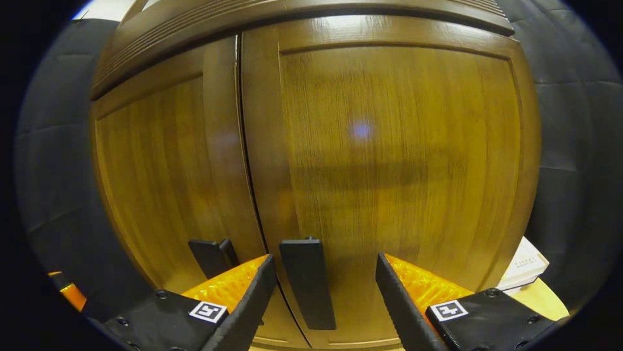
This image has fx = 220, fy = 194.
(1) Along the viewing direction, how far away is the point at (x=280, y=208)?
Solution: 17 centimeters
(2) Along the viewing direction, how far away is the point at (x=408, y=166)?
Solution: 15 centimeters
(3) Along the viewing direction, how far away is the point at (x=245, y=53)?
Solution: 14 centimeters
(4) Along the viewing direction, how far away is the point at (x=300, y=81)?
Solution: 14 centimeters
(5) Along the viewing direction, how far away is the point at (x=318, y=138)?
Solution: 15 centimeters
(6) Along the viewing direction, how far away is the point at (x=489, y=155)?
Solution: 13 centimeters
